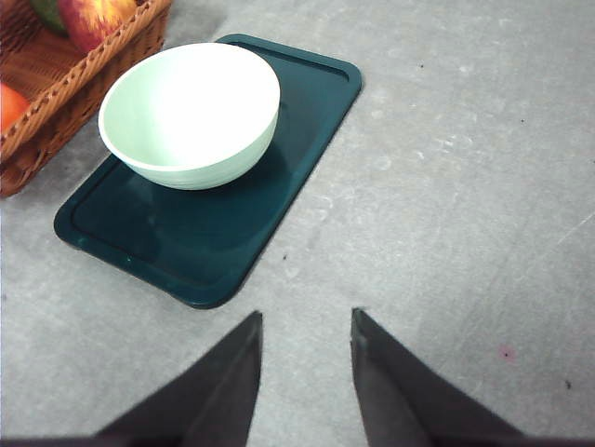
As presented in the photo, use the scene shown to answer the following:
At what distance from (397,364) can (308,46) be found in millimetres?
405

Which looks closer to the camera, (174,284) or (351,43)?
(174,284)

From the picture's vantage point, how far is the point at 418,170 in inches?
13.53

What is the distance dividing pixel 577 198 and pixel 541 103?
102 mm

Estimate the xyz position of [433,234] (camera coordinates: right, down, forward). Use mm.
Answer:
(95, 9, 313)

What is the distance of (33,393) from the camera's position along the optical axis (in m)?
0.268

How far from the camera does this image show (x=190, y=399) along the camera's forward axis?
7.8 cm

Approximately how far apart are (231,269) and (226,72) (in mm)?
168

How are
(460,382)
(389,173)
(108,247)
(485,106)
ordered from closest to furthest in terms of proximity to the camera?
(460,382) < (108,247) < (389,173) < (485,106)

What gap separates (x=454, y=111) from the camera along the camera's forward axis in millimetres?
375

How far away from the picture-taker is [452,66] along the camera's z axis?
0.406 metres

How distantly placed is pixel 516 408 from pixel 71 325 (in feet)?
0.956

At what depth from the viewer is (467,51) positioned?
416 mm

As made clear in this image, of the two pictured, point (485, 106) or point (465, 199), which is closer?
point (465, 199)

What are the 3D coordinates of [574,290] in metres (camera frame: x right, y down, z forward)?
(0.181, 0.046, 0.284)

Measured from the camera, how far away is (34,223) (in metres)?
0.338

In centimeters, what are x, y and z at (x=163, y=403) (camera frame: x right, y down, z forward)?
(-2.6, 3.3, 7.6)

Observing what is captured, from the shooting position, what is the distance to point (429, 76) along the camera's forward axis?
400 millimetres

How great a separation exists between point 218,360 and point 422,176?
0.281 meters

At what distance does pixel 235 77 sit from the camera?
13.82 inches

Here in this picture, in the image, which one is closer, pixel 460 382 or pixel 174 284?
pixel 460 382

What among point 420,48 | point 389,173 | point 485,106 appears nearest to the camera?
point 389,173

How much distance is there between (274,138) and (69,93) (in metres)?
0.165
